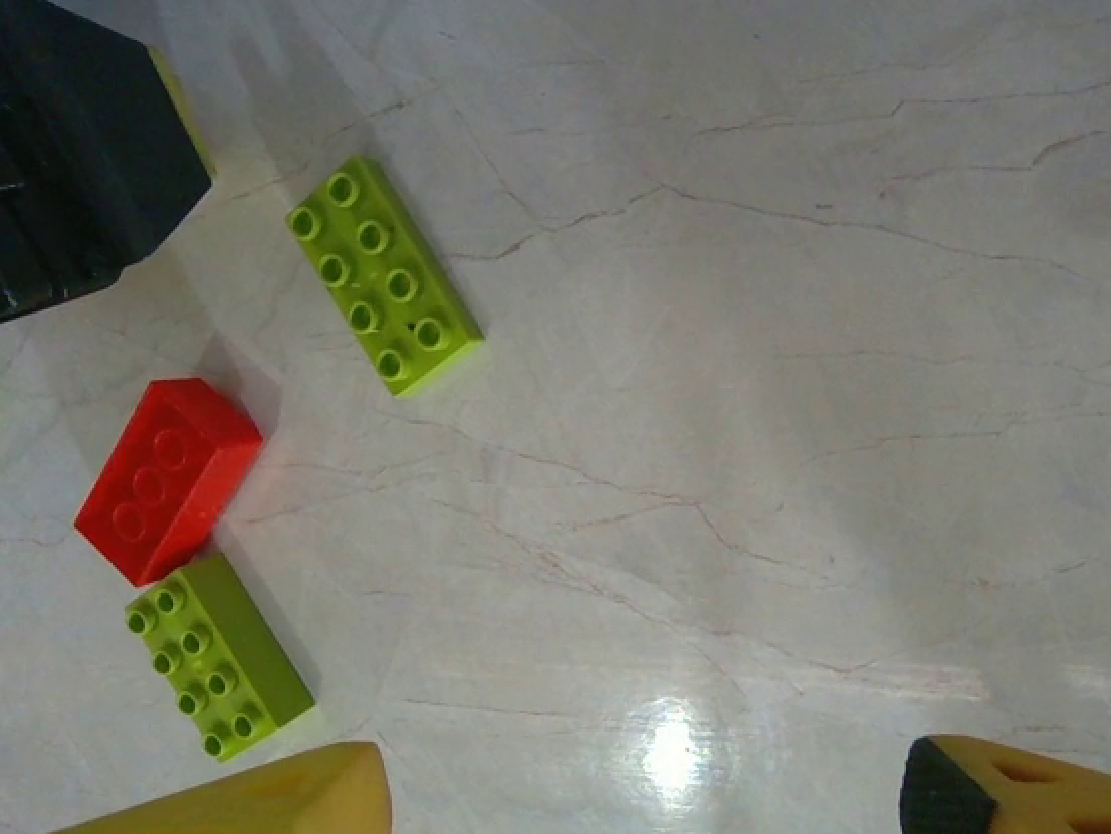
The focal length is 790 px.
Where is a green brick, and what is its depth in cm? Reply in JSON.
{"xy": [386, 280], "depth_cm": 22.3}
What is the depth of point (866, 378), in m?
0.204
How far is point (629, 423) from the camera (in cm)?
22.4
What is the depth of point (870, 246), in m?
0.198
